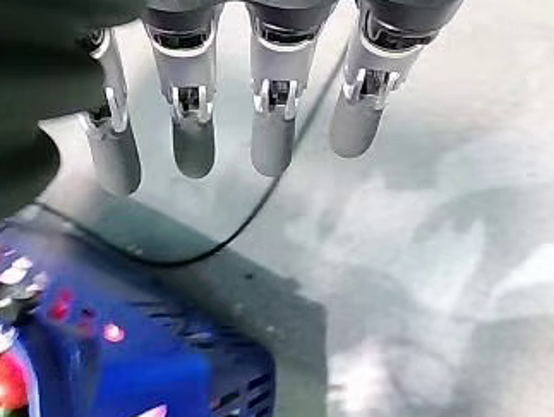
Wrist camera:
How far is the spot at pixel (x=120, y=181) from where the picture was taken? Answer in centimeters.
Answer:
18.9 cm
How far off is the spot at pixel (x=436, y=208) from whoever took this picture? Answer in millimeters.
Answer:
555 mm
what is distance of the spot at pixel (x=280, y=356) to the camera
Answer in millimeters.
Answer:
604 mm
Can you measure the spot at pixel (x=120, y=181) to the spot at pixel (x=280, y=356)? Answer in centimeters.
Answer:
45.5 cm
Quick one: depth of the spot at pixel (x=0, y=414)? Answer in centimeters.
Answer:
42.9 cm
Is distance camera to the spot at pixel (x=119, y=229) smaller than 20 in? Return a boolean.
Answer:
false
